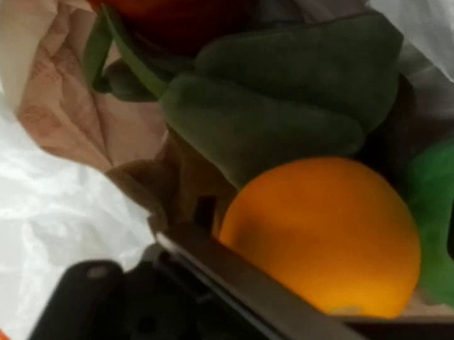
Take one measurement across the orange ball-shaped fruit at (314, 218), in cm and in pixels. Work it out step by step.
Actual size ≈ 6.1 cm
Opposite edges: (255, 178), (415, 287)
Apparent size = √((415 − 255)² + (287 − 178)²) = 194 px
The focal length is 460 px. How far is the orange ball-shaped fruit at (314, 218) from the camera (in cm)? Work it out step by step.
Depth = focal length × actual size / apparent size = 460 × 6.1 / 194 = 14.5 cm
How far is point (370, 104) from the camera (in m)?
0.173
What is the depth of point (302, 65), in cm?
16.8
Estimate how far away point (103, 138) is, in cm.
32.1
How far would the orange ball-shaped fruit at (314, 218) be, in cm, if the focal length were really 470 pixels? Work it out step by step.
Depth = focal length × actual size / apparent size = 470 × 6.1 / 194 = 14.8 cm
